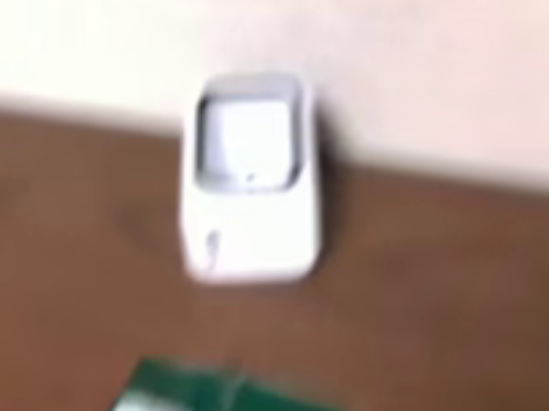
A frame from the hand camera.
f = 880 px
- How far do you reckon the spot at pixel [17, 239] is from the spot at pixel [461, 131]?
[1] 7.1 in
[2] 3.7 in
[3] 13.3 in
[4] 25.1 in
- 3
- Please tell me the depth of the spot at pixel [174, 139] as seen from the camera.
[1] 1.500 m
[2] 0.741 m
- 2
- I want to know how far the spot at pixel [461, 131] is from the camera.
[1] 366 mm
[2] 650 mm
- 2
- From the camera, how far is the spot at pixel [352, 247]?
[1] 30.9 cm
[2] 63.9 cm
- 2
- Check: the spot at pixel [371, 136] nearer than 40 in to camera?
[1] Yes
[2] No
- 1
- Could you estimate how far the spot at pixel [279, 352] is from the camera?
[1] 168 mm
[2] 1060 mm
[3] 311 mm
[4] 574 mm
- 4
